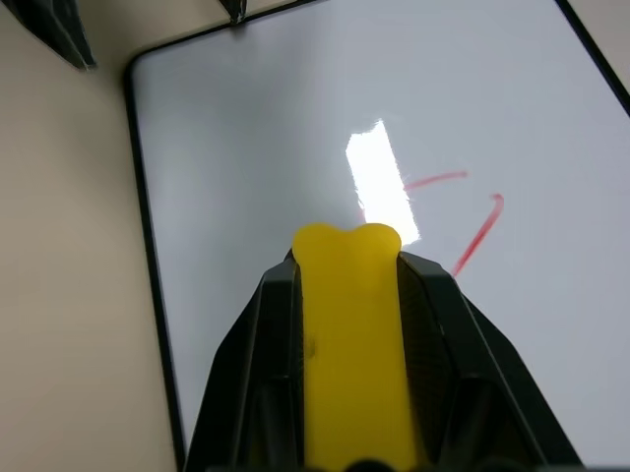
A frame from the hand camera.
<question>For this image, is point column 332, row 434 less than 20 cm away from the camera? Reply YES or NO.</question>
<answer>YES</answer>
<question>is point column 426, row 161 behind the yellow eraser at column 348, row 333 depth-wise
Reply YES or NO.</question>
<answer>YES</answer>
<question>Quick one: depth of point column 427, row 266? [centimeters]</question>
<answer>Close to 8.4 cm.</answer>
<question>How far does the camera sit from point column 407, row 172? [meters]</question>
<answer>Roughly 0.164 m.</answer>
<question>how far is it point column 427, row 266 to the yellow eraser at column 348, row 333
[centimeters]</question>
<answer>~2.2 cm</answer>
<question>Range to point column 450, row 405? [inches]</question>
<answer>I'd say 2.5 in.</answer>
